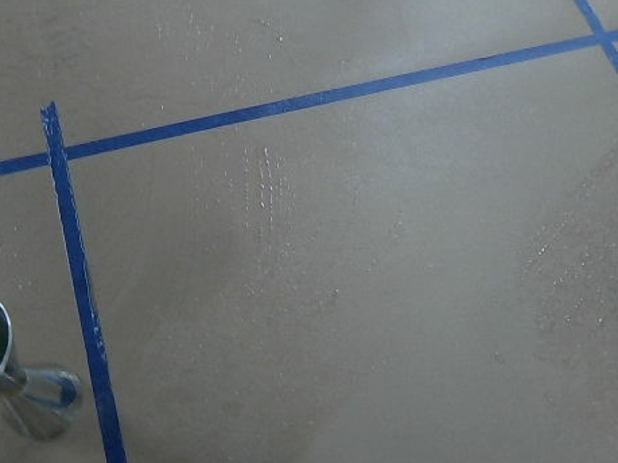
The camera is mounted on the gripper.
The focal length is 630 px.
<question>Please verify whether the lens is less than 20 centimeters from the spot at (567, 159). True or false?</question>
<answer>False.</answer>
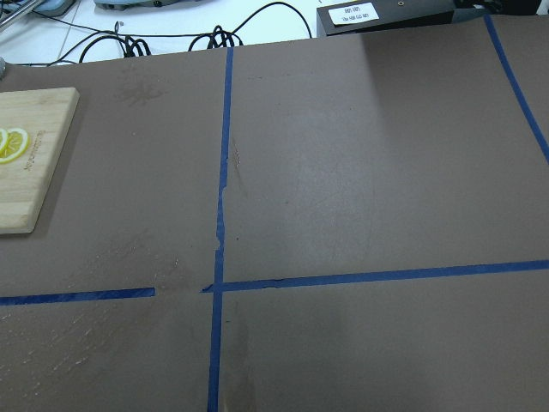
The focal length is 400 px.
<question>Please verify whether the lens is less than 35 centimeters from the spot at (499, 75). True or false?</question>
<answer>False.</answer>
